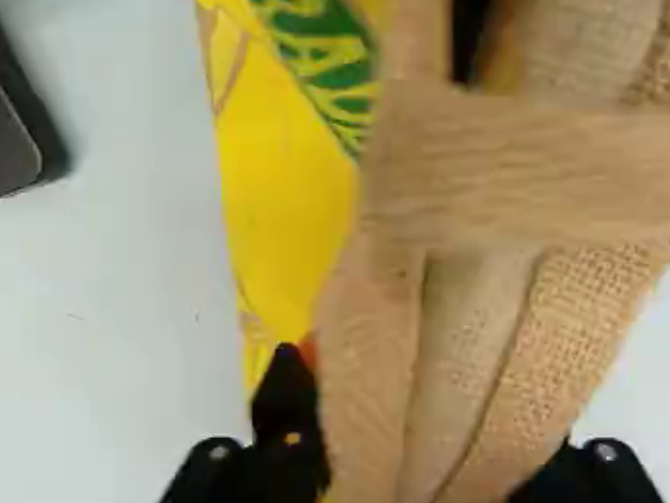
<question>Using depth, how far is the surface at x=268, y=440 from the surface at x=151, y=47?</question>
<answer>approx. 12.1 in</answer>
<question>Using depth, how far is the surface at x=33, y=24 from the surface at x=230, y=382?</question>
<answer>approx. 11.6 in</answer>
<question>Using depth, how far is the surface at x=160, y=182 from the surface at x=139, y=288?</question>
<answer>approx. 3.4 in</answer>
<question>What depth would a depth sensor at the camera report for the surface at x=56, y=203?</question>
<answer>approx. 14.9 in</answer>
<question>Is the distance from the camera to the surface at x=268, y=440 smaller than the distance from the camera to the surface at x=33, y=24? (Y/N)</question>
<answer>Y</answer>
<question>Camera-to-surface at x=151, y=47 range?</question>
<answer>approx. 13.5 in</answer>
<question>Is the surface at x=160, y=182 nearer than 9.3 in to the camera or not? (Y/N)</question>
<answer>N</answer>
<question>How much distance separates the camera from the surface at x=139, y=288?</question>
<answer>approx. 15.2 in</answer>
